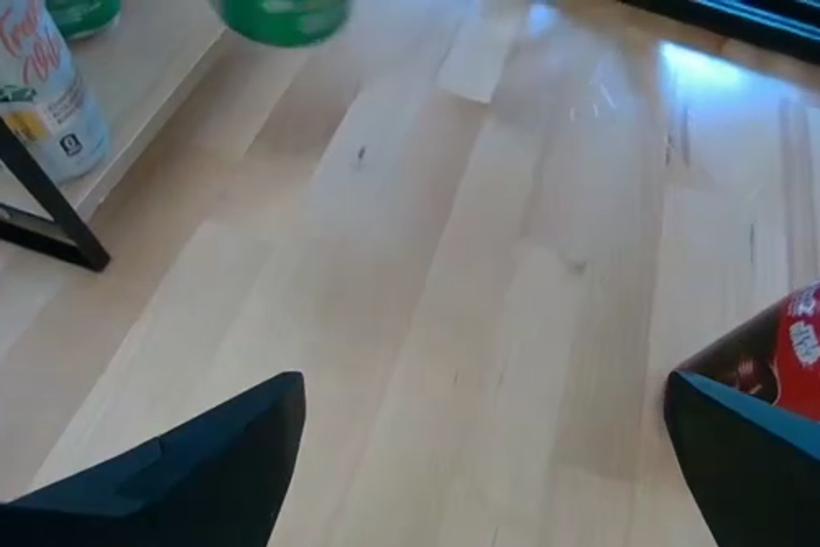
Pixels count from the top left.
sideways alignment to the green can at x=76, y=25 (cm; positive means right) = -20.7
claw alignment to the white can at x=0, y=35 (cm; use signs: + is right and down) = [-17.2, -8.2]
forward reach from the gripper tips to the white can at x=0, y=35 (cm) = 12.3
